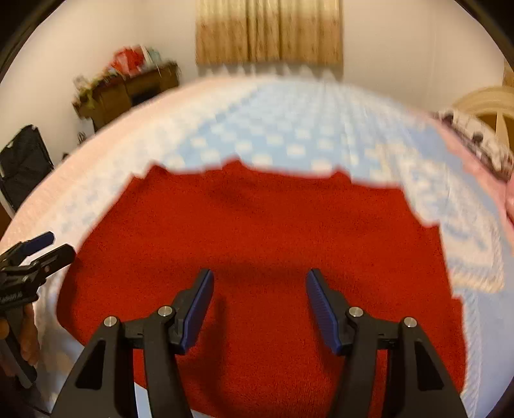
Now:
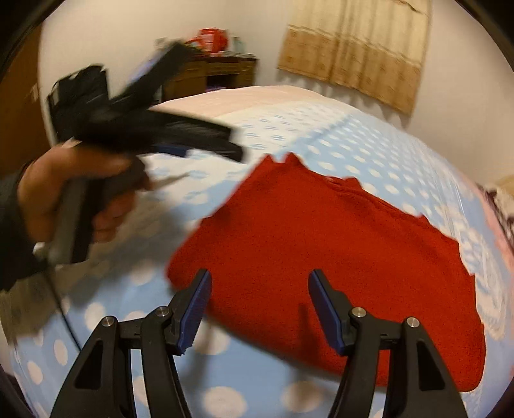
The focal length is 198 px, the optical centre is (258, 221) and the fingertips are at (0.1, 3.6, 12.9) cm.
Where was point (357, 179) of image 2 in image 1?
[241, 160]
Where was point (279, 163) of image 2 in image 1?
[143, 180]
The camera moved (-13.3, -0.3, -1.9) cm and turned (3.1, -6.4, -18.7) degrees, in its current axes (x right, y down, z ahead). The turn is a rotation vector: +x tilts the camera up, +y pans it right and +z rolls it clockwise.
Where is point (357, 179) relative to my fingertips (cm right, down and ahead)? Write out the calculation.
Match in image 1: (241, 160)
Lens distortion: too large to triangulate
Depth by eye ≈ 29.8 cm
Right of the camera ≈ 16.5 cm
Down from the camera ≈ -7.1 cm
Offset = (right, down, depth) − fingertips = (16.5, -7.1, 29.8) − (0.1, 3.6, 12.9) = (16.4, -10.7, 16.9) cm
If I closed now, would that point be between the fingertips? no
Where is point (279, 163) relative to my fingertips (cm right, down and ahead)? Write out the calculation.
Match in image 1: (143, 180)
Lens distortion: too large to triangulate
Depth by eye ≈ 27.2 cm
Right of the camera ≈ 3.0 cm
Down from the camera ≈ -8.2 cm
Offset = (right, down, depth) − fingertips = (3.0, -8.2, 27.2) − (0.1, 3.6, 12.9) = (2.9, -11.8, 14.3) cm
If I closed now, would that point be between the fingertips? no
